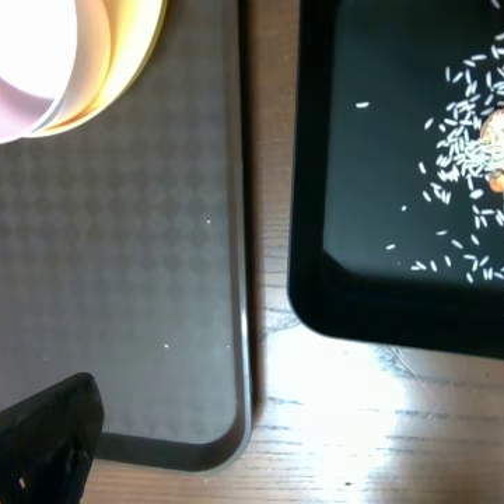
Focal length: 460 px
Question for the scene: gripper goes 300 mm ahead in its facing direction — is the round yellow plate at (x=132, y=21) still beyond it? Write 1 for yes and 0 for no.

0

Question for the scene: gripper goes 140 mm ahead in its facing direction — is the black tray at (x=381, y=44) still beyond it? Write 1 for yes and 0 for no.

1

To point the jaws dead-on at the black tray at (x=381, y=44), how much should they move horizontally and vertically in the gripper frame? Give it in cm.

right 3.1, up 7.1

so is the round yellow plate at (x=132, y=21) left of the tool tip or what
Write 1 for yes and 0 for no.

1

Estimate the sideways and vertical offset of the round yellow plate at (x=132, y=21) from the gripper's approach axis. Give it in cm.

left 9.8, up 8.2

